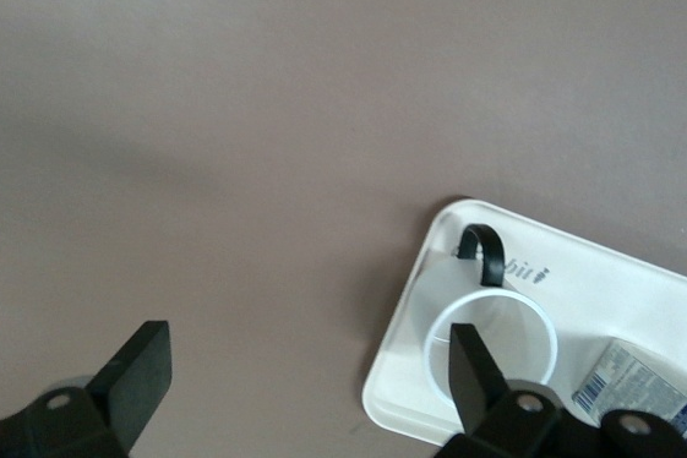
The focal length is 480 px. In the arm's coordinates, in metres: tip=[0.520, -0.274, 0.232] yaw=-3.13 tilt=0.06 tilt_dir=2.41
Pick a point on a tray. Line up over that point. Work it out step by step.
Tray: pixel (582, 281)
Going straight down, the gripper lands at: (315, 209)
Gap right in the image ≈ 0.231 m
Gap up in the image ≈ -0.070 m
Image right, in the arm's axes = (cos(yaw), sin(yaw)) = (cos(-3.13), sin(-3.13)) = (-1.000, -0.012)
Image up, in the arm's axes = (-sin(yaw), cos(yaw)) = (0.012, -1.000)
Move = gap right × image right + gap up × image up = 0.231 × (-1.000, -0.012) + (-0.070) × (0.012, -1.000) = (-0.232, 0.067) m
Target = tip + move = (0.520, -0.274) + (-0.232, 0.067) = (0.288, -0.207) m
Distance to move = √((-0.232)² + 0.067²) = 0.241 m
Lined up already (within 0.02 m)? 0.241 ≥ 0.02, so no
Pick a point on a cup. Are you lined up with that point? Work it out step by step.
Cup: pixel (492, 331)
Going straight down, the gripper lands at: (315, 209)
Gap right in the image ≈ 0.149 m
Gap up in the image ≈ -0.108 m
Image right, in the arm's axes = (cos(yaw), sin(yaw)) = (cos(-3.13), sin(-3.13)) = (-1.000, -0.012)
Image up, in the arm's axes = (-sin(yaw), cos(yaw)) = (0.012, -1.000)
Move = gap right × image right + gap up × image up = 0.149 × (-1.000, -0.012) + (-0.108) × (0.012, -1.000) = (-0.150, 0.106) m
Target = tip + move = (0.520, -0.274) + (-0.150, 0.106) = (0.370, -0.168) m
Distance to move = √((-0.150)² + 0.106²) = 0.184 m
Lined up (within 0.02 m)? 0.184 ≥ 0.02, so no
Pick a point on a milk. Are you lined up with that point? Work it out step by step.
Milk: pixel (655, 396)
Going straight down, the gripper lands at: (315, 209)
Gap right in the image ≈ 0.253 m
Gap up in the image ≈ -0.136 m
Image right, in the arm's axes = (cos(yaw), sin(yaw)) = (cos(-3.13), sin(-3.13)) = (-1.000, -0.012)
Image up, in the arm's axes = (-sin(yaw), cos(yaw)) = (0.012, -1.000)
Move = gap right × image right + gap up × image up = 0.253 × (-1.000, -0.012) + (-0.136) × (0.012, -1.000) = (-0.255, 0.133) m
Target = tip + move = (0.520, -0.274) + (-0.255, 0.133) = (0.265, -0.141) m
Distance to move = √((-0.255)² + 0.133²) = 0.288 m
Lined up (within 0.02 m)? 0.288 ≥ 0.02, so no
